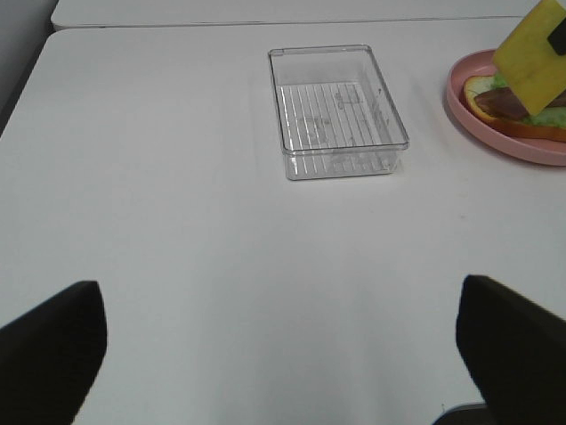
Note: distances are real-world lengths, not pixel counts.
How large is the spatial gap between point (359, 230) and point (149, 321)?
0.215 m

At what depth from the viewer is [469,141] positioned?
53.0 centimetres

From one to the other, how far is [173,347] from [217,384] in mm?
49

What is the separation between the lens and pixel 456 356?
36.8 centimetres

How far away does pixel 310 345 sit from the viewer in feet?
1.215

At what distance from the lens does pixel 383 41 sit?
26.06 inches

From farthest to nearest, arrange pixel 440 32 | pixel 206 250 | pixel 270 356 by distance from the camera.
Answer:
pixel 440 32, pixel 206 250, pixel 270 356

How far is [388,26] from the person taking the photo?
27.07 inches

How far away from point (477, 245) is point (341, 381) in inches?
7.67

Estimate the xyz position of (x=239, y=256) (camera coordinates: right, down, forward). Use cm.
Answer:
(-4.1, 4.2, 42.2)

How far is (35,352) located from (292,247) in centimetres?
34.5

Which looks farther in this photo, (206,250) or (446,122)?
(446,122)

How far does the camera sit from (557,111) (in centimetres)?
52.2

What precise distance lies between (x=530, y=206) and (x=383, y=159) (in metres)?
0.161

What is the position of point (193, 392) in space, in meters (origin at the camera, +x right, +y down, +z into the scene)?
(-0.069, 0.138, 0.346)

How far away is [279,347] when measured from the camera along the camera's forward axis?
36.8cm

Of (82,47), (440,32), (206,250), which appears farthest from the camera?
(440,32)

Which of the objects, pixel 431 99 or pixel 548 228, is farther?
pixel 431 99

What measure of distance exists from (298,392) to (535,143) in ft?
1.306

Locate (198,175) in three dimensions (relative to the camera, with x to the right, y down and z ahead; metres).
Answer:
(-0.093, -0.041, 0.485)

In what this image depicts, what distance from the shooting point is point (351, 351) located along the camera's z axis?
0.368 metres

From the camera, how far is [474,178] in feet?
1.614

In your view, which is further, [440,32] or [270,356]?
[440,32]
